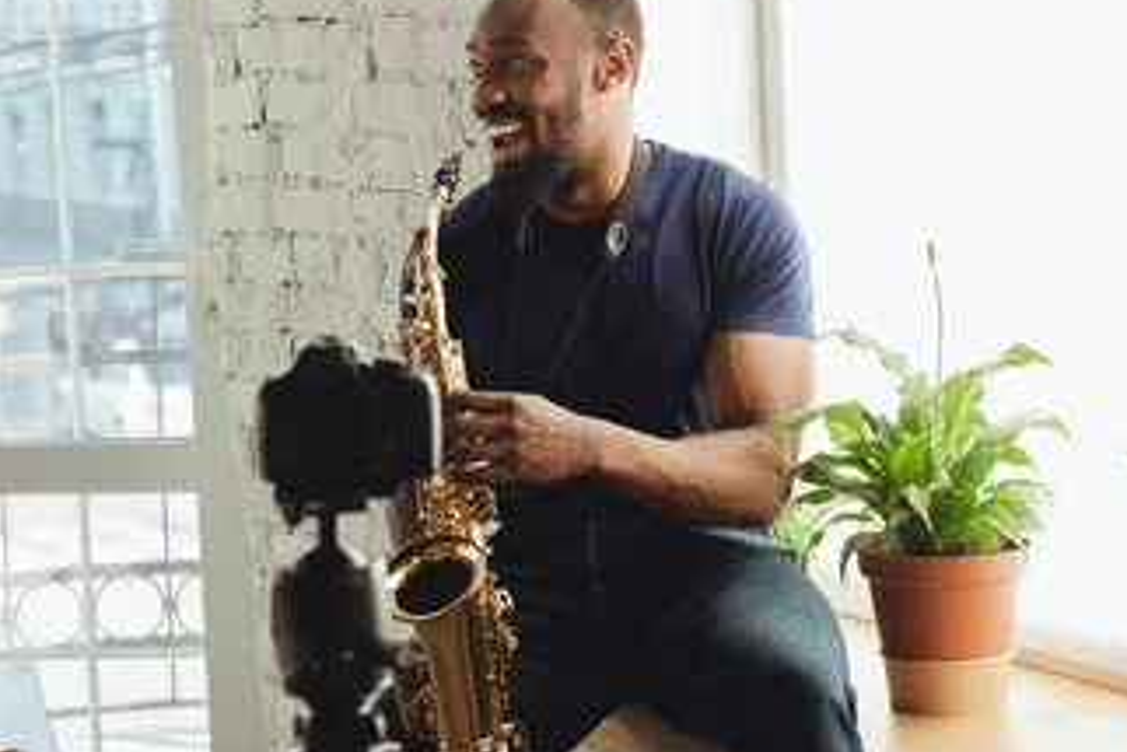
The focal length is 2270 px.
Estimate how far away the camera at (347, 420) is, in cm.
139.6
